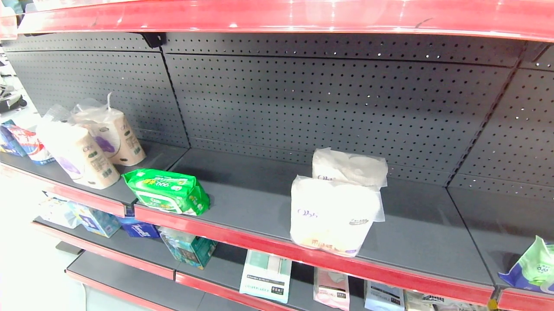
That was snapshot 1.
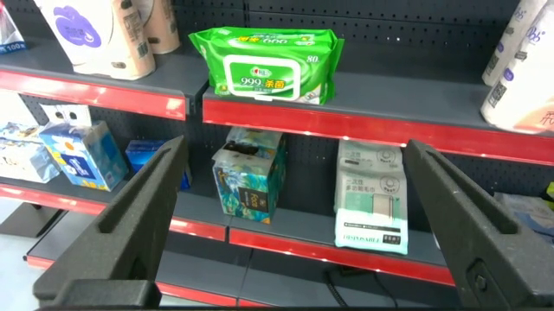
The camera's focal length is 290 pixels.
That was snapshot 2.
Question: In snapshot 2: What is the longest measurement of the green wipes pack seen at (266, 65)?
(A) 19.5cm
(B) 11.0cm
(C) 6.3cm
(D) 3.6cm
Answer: A

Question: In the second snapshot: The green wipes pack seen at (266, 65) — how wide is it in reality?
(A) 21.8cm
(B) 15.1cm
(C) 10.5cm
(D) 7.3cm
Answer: C

